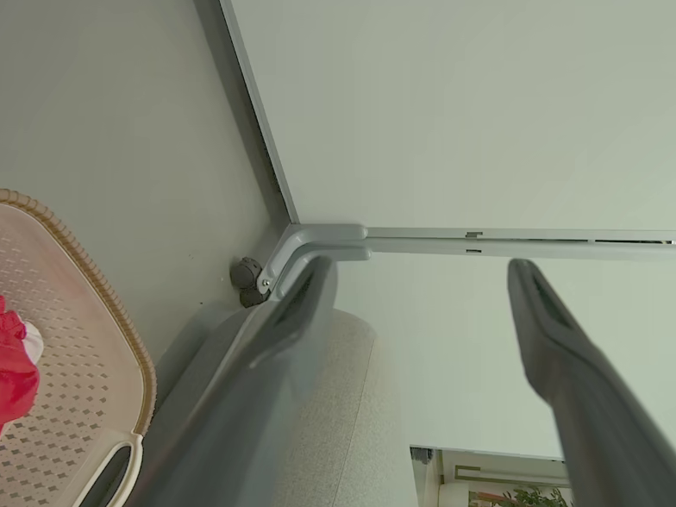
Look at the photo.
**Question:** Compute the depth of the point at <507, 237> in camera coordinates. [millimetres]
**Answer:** 881

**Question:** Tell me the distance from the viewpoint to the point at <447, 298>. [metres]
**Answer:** 1.04

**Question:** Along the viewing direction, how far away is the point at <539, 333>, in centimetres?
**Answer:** 7

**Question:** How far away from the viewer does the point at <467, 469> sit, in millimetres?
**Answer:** 4544

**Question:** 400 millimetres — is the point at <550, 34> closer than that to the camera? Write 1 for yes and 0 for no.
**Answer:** 0

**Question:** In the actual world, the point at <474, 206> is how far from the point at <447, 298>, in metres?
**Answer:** 0.29

